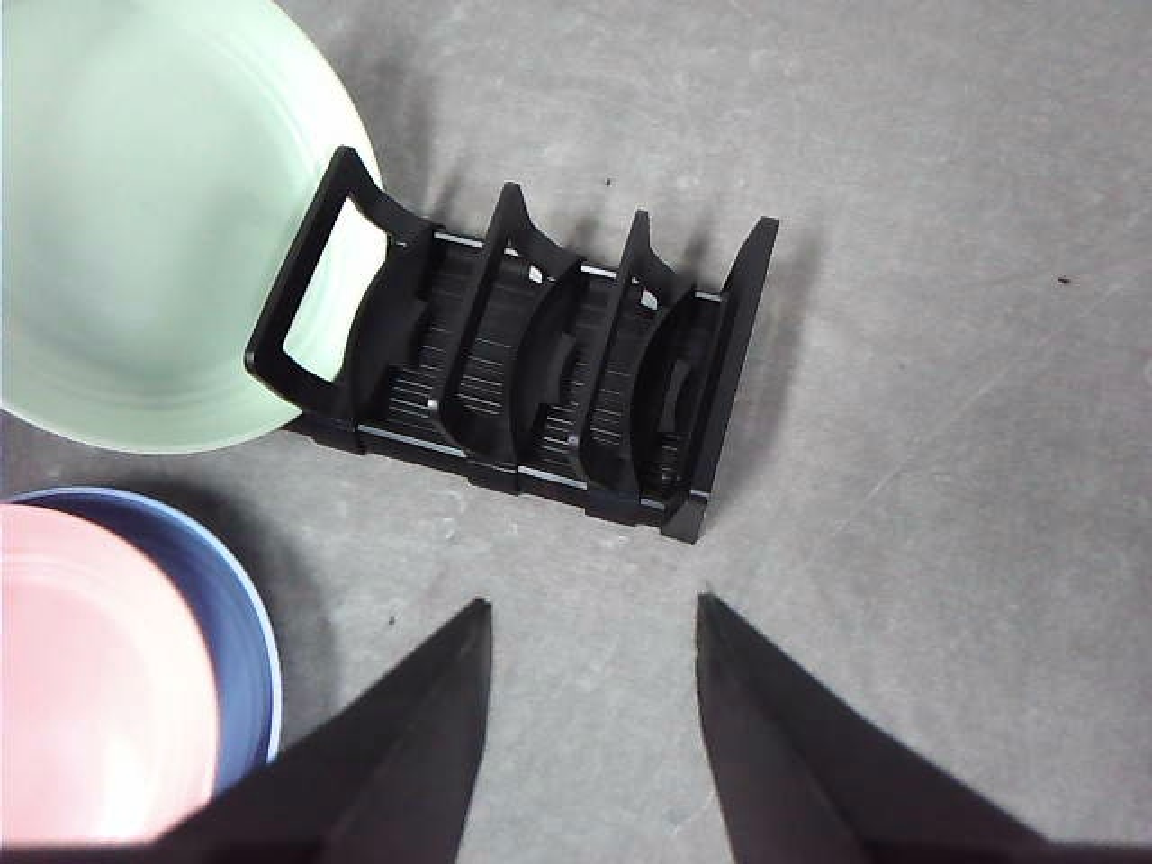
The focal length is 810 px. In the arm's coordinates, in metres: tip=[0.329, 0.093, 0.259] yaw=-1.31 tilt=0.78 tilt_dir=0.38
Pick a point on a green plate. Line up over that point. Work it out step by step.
Green plate: pixel (146, 216)
Where the gripper would land: (651, 721)
Gap right in the image ≈ -0.201 m
Gap up in the image ≈ 0.189 m
Image right, in the arm's axes = (cos(yaw), sin(yaw)) = (cos(-1.31), sin(-1.31)) = (0.258, -0.966)
Image up, in the arm's axes = (-sin(yaw), cos(yaw)) = (0.966, 0.258)
Move = gap right × image right + gap up × image up = -0.201 × (0.258, -0.966) + 0.189 × (0.966, 0.258) = (0.131, 0.243) m
New position = tip + move = (0.329, 0.093) + (0.131, 0.243) = (0.460, 0.336) m
Length of the move = √(0.131² + 0.243²) = 0.276 m
Lined up before moving (within 0.02 m)? 0.276 ≥ 0.02, so no
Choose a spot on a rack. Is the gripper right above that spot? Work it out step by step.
Rack: pixel (524, 360)
Where the gripper would land: (651, 721)
Gap right in the image ≈ -0.052 m
Gap up in the image ≈ 0.147 m
Image right, in the arm's axes = (cos(yaw), sin(yaw)) = (cos(-1.31), sin(-1.31)) = (0.258, -0.966)
Image up, in the arm's axes = (-sin(yaw), cos(yaw)) = (0.966, 0.258)
Move = gap right × image right + gap up × image up = -0.052 × (0.258, -0.966) + 0.147 × (0.966, 0.258) = (0.129, 0.088) m
New position = tip + move = (0.329, 0.093) + (0.129, 0.088) = (0.458, 0.181) m
Length of the move = √(0.129² + 0.088²) = 0.156 m
Lined up (within 0.02 m)? 0.156 ≥ 0.02, so no
